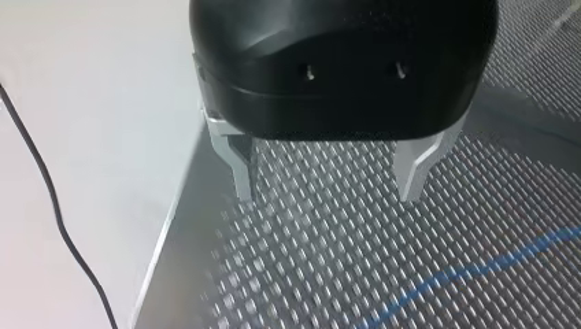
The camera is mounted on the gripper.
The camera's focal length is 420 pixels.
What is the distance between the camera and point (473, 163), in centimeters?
Seen from the camera, point (473, 163) lies at a depth of 55.7 centimeters.
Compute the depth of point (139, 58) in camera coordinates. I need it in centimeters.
From where the picture was taken, point (139, 58) is about 51.1 centimeters away.
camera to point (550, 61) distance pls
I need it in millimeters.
Seen from the camera, point (550, 61) lies at a depth of 752 millimeters.
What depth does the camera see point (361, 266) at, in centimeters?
Point (361, 266) is at a depth of 43.1 centimeters.
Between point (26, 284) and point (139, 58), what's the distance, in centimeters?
As the crow flies, point (26, 284) to point (139, 58) is 29.0 centimeters.
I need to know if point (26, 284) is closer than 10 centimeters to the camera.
No
